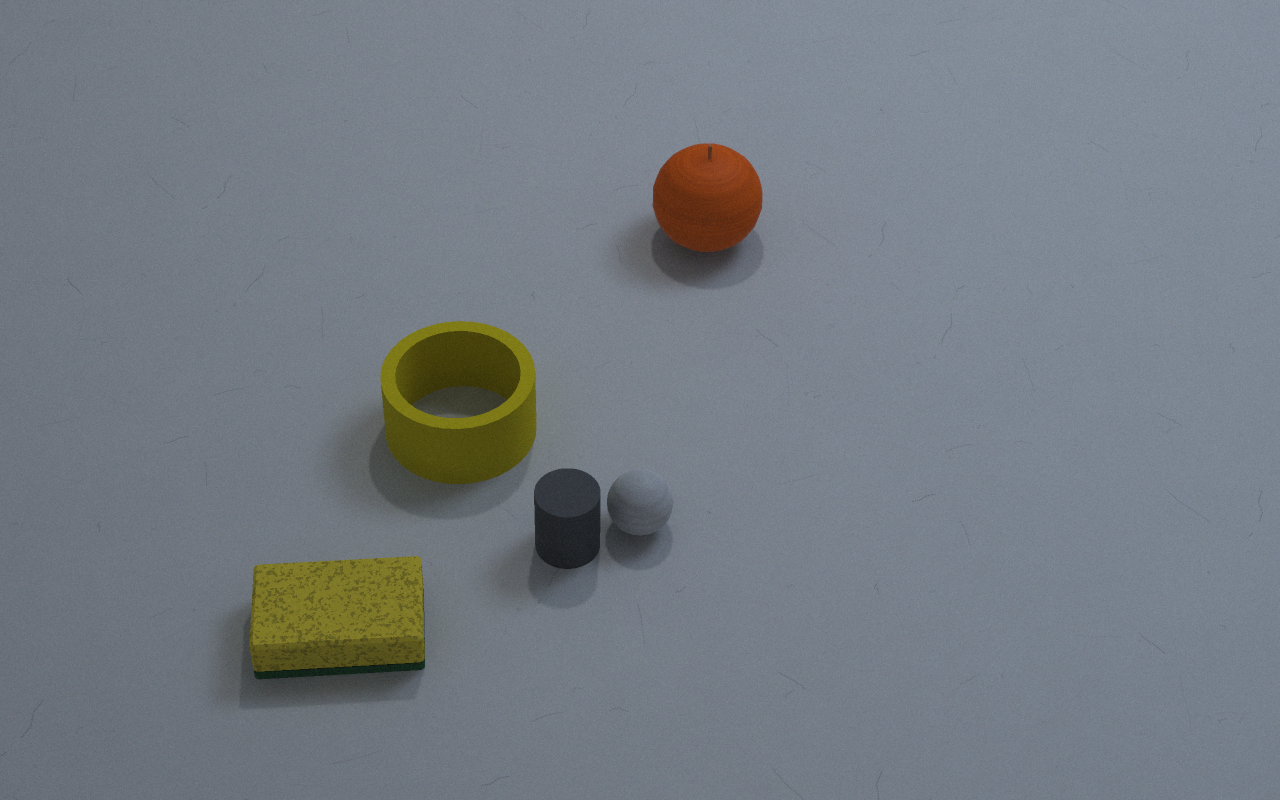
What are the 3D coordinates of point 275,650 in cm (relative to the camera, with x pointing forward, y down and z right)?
(114.6, 13.7, -19.9)

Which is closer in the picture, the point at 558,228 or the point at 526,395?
the point at 526,395

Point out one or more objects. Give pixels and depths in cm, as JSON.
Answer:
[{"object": "sponge", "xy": [337, 617], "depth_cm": 115.9}, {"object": "ball", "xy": [640, 502], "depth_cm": 121.7}]

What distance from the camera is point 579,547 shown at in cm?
121.4

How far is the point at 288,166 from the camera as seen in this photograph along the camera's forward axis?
148.5 centimetres

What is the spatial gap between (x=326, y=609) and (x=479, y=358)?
0.718 ft

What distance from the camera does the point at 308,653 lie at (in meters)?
1.15

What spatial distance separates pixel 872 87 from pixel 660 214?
0.830 feet

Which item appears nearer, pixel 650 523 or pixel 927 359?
pixel 650 523

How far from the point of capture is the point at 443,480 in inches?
50.00

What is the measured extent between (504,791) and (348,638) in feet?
0.40

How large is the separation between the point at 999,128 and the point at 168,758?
2.508 feet

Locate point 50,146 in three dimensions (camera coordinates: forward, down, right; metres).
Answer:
(1.496, -0.181, -0.421)

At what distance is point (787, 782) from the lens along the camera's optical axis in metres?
1.12

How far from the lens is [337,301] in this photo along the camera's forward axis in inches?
54.55

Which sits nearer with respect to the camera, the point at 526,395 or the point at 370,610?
the point at 370,610

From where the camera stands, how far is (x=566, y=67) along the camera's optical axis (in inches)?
61.99

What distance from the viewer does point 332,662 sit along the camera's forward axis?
115.8cm
